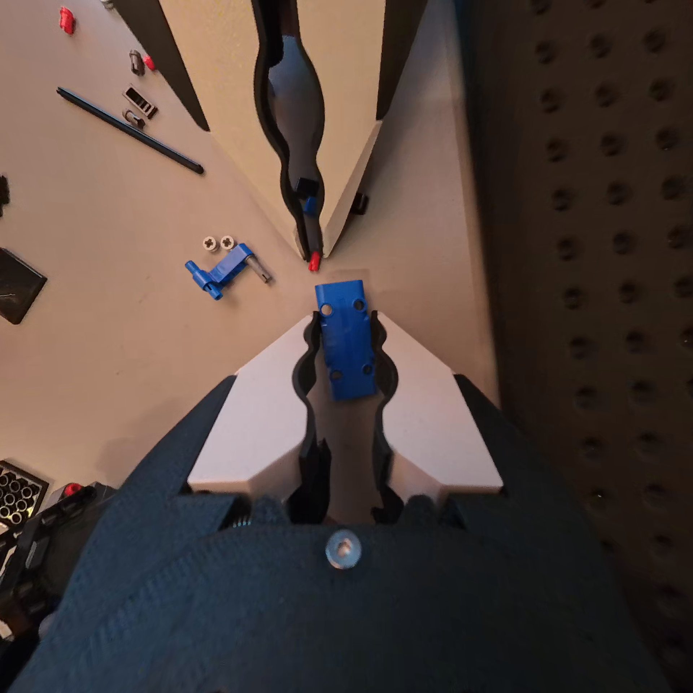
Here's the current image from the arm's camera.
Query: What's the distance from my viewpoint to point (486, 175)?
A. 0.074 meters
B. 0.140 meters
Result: B
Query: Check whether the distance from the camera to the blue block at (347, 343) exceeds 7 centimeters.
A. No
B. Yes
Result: B
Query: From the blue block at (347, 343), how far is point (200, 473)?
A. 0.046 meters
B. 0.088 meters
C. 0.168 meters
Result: B
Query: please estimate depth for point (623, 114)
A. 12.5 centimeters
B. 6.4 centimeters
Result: A
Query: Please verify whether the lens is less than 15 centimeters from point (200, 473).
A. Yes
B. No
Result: A
